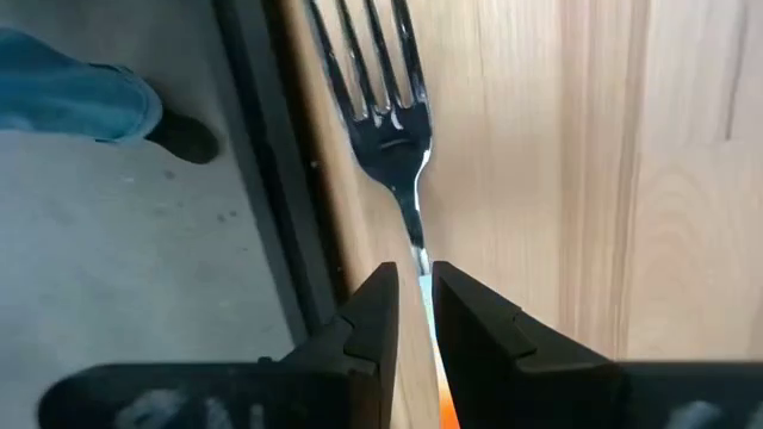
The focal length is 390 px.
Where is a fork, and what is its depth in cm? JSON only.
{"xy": [390, 129], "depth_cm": 12.1}
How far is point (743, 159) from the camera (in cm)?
12.5
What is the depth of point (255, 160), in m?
0.123
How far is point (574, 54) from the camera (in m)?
0.114
